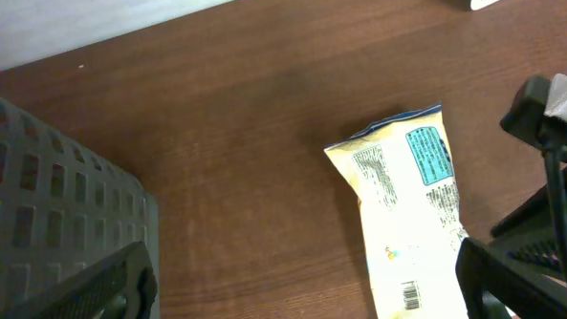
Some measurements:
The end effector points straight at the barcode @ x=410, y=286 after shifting 10cm to the right and 19cm down.
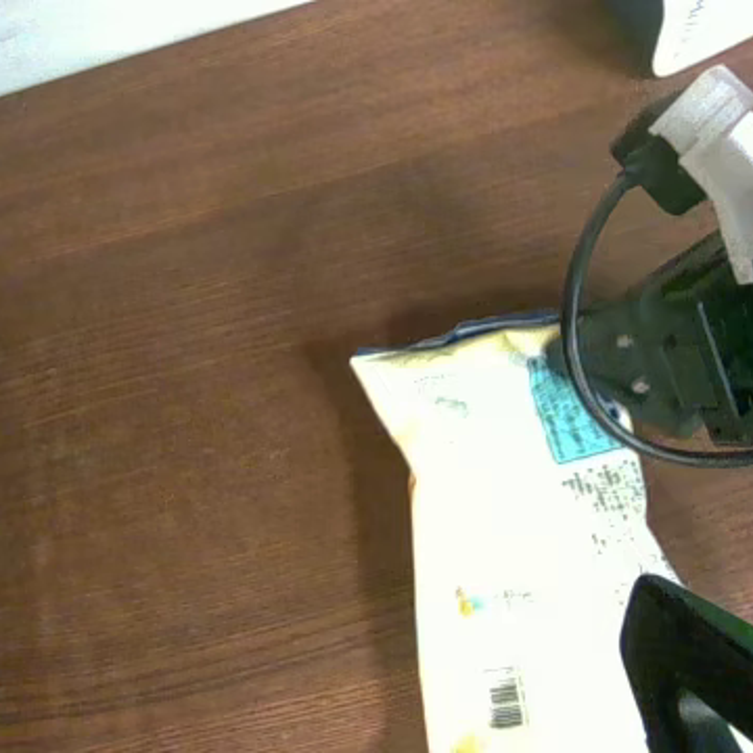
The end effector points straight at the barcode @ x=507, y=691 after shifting 10cm to the right and 19cm down.
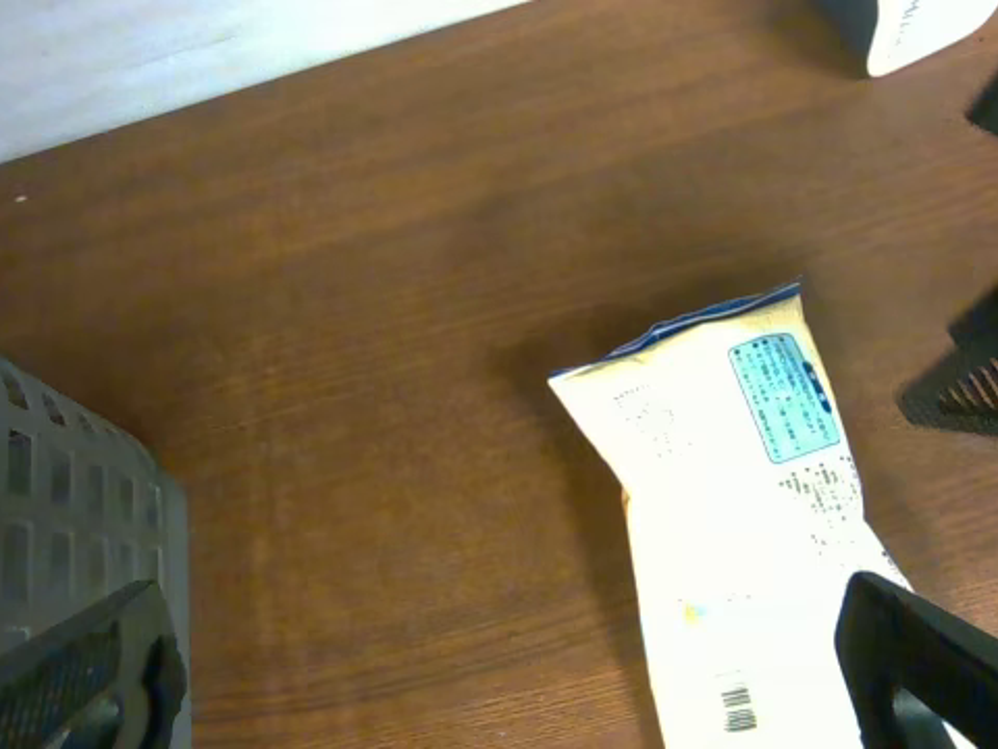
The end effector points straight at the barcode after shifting 11cm to the right and 20cm down.
